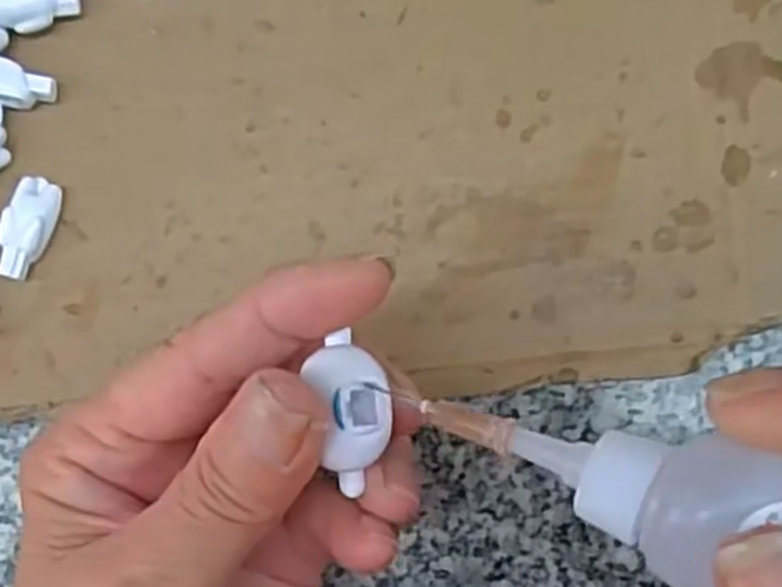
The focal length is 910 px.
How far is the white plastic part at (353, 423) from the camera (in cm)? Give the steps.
Edges: (325, 337), (363, 492)
Physical size ≈ 3.1 cm
Size in the image = sqrt((363 - 325)^2 + (492 - 337)^2) = 160 px
Distance = focal length * physical size / size in the image = 910 * 3.1 / 160 = 17.6 cm
